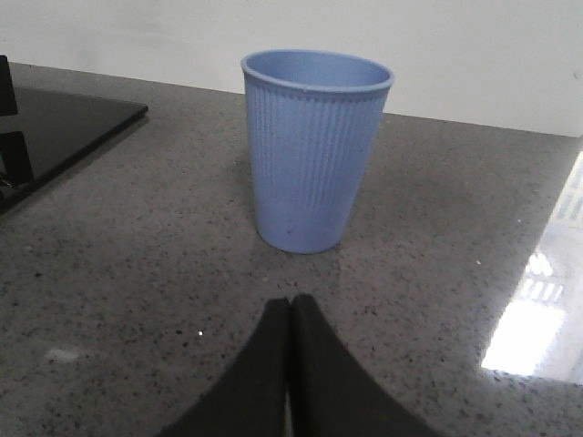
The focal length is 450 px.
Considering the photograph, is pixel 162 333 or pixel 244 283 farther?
pixel 244 283

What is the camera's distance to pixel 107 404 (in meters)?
0.178

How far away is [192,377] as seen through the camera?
0.192 metres

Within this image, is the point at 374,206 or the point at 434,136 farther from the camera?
the point at 434,136

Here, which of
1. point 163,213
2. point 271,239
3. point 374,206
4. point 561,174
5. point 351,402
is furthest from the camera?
point 561,174

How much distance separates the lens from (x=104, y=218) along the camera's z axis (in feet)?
0.945

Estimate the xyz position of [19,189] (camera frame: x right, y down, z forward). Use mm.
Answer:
(-179, -12, 300)

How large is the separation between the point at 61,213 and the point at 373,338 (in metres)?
0.208

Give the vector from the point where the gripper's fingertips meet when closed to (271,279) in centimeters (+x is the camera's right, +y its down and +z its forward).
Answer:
(-1.3, 0.8, 13.6)

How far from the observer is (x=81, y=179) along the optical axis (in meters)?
0.329

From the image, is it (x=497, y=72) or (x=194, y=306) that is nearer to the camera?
(x=194, y=306)

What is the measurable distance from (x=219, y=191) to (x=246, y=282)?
104 mm

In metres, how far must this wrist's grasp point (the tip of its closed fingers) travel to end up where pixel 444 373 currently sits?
0.122

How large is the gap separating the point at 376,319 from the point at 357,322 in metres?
0.011

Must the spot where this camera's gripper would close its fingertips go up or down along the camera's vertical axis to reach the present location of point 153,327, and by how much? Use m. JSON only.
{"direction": "down", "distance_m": 0.025}

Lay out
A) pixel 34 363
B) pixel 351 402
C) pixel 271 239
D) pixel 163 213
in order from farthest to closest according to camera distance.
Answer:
pixel 163 213, pixel 271 239, pixel 34 363, pixel 351 402

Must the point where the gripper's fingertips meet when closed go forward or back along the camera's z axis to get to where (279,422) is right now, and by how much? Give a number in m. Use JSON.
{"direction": "back", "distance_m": 0.053}

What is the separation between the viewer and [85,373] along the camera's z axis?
7.42 inches

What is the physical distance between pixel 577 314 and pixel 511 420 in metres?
0.096

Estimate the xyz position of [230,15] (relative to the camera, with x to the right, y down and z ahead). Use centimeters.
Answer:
(-6.3, -21.0, 49.4)

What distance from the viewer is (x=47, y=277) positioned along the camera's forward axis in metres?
0.236

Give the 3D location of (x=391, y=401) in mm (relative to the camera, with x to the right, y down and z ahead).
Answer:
(16, 30, 69)

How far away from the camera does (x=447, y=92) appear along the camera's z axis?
0.504 meters

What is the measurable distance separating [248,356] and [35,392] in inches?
5.53

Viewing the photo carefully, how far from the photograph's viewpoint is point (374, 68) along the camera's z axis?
0.254 meters

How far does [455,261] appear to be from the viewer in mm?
284

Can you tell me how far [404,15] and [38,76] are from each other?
0.414 m
